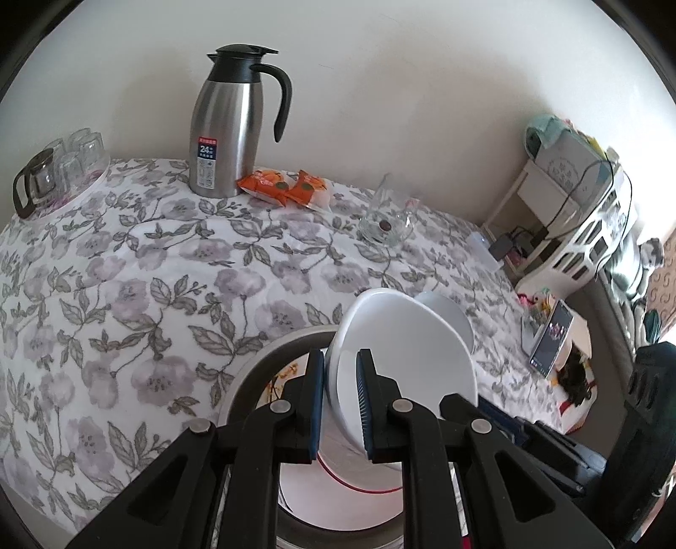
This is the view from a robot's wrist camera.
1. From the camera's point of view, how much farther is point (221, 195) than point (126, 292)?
Roughly 0.154m
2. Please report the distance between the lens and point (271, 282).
Roughly 0.343m
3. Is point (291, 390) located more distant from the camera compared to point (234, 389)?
No
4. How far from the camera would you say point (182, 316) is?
Roughly 0.271m
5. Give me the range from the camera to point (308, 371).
Roughly 0.102m
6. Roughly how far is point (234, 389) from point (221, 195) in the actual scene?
Roughly 0.352m
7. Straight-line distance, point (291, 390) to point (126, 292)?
Roughly 0.305m
